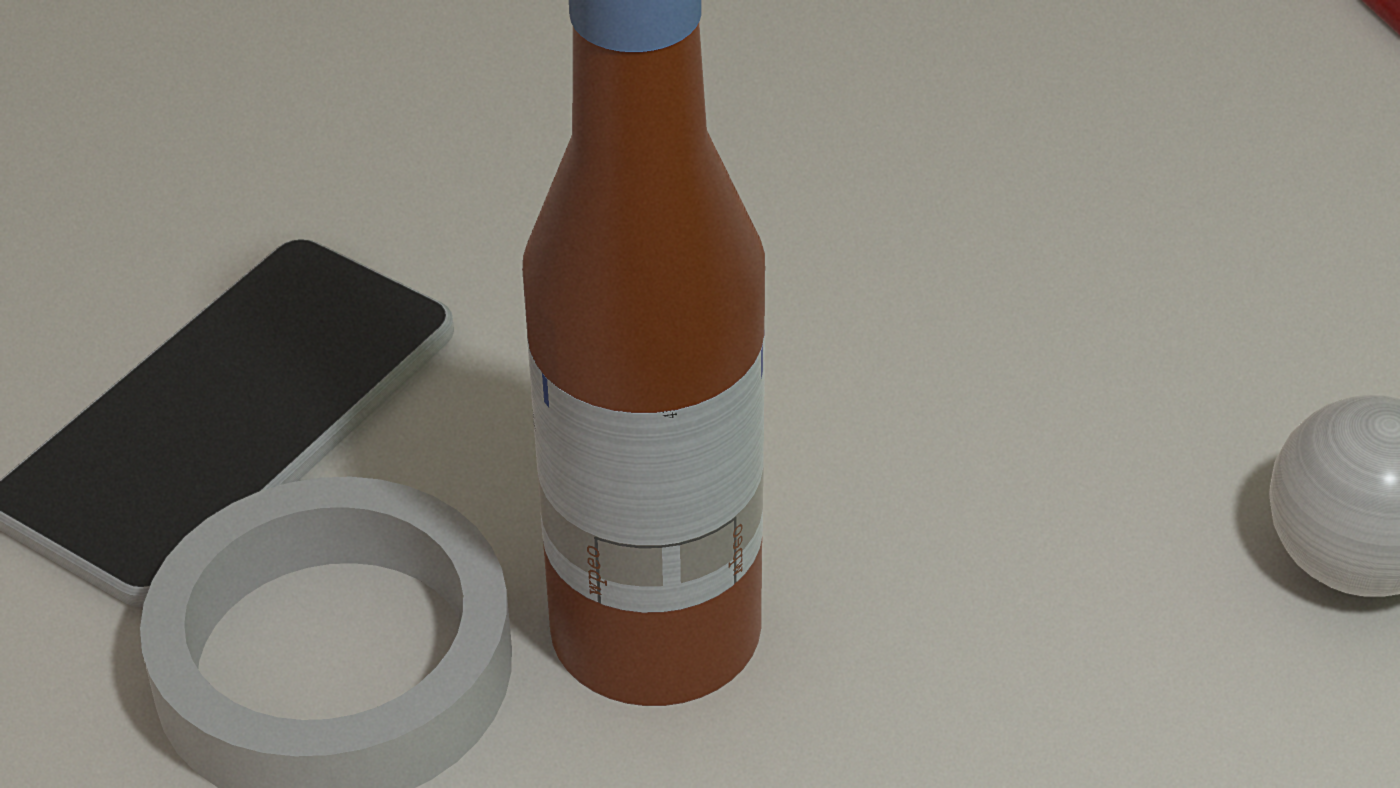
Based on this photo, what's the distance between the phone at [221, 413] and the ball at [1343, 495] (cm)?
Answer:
33.0 centimeters.
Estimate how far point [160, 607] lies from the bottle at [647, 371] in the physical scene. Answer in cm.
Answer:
17.3 centimeters.
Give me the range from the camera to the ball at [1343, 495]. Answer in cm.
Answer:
71.5 centimeters.
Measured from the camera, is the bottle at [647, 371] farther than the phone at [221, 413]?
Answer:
No.
